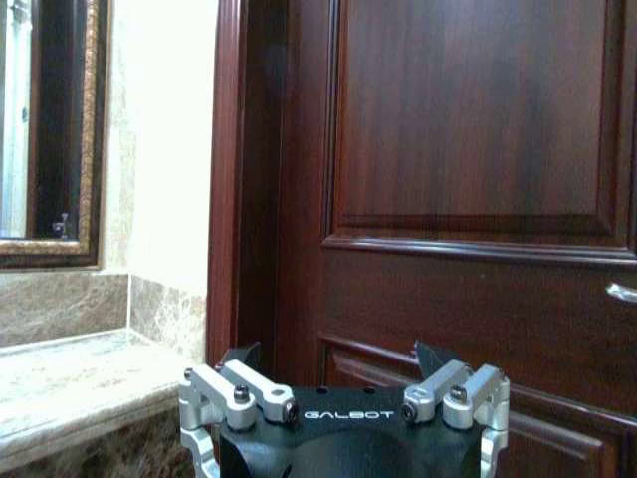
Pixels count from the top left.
what is distance of the spot at pixel 149,54 to the camera -> 87.7 cm.
Give the 3D distance separating the spot at pixel 21,176 and the spot at pixel 232,267. -> 169.3 cm.
In terms of distance from the camera, does the spot at pixel 518,119 exceed the spot at pixel 170,394? -> No.
Depth of the spot at pixel 21,176 from the viewer? -> 161.0 cm.
I want to know how far the spot at pixel 500,297 is from the camera. -> 43.3 cm.
Estimate depth: the spot at pixel 232,267. -> 59.9 cm.
The spot at pixel 389,338 — depth? -> 52.8 cm.
Kindly provide the distance between the spot at pixel 149,54 and the spot at pixel 389,338. -> 84.1 cm.
